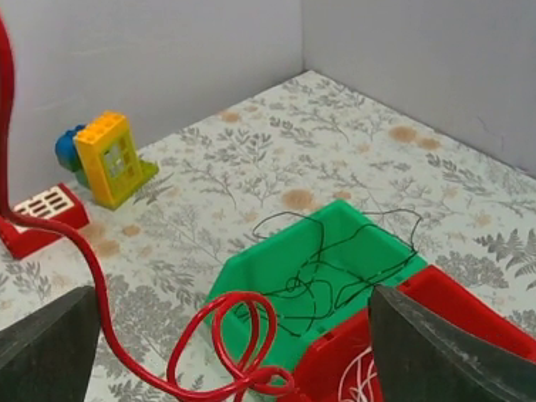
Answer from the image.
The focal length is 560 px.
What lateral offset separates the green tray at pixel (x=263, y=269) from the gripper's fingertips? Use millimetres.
right: 25 millimetres

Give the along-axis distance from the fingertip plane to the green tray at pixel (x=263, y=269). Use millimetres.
about 239 millimetres

